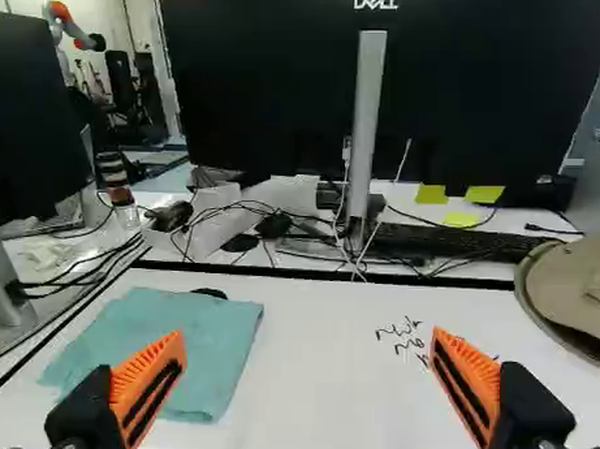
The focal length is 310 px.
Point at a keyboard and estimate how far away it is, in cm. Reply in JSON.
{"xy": [397, 238], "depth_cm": 65.7}
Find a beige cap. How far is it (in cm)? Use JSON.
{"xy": [579, 289], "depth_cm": 53.0}
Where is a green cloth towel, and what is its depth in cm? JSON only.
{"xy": [218, 328], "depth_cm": 45.0}
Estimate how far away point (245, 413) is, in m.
0.359
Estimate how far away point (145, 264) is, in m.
0.645
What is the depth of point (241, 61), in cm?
57.4
